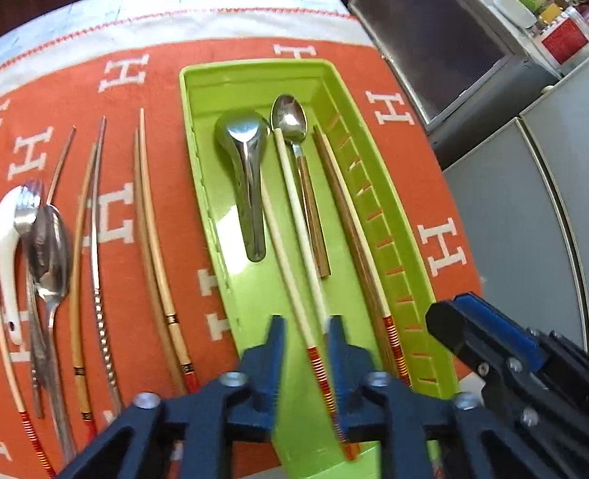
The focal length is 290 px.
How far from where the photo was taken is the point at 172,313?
0.517 feet

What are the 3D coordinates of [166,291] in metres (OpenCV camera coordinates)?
(-0.077, 0.031, 0.161)

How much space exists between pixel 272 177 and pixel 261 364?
0.474 feet

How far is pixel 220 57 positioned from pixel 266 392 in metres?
0.277

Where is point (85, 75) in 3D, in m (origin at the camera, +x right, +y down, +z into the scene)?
(-0.206, -0.161, 0.193)

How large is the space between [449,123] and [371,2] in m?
0.488

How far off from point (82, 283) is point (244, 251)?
115 millimetres

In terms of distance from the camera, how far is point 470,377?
199mm

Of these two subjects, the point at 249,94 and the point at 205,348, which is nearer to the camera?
the point at 205,348

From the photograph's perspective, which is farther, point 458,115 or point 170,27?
point 458,115

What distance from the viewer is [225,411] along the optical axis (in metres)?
0.066

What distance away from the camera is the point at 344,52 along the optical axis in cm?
27.8

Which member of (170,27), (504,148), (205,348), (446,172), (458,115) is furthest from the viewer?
(446,172)

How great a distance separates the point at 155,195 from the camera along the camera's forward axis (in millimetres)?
181

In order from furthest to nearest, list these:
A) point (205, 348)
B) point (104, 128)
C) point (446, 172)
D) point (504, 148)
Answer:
1. point (446, 172)
2. point (504, 148)
3. point (104, 128)
4. point (205, 348)

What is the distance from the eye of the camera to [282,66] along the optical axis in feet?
0.629

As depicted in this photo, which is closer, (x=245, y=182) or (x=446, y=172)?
(x=245, y=182)

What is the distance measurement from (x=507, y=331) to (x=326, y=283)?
0.119 metres

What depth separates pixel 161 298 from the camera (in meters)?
0.159

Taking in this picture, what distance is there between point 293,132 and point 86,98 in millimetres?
195

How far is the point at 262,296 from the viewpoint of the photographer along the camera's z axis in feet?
0.587

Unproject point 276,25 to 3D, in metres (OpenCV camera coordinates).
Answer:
(-0.024, -0.247, 0.268)

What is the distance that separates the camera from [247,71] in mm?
185
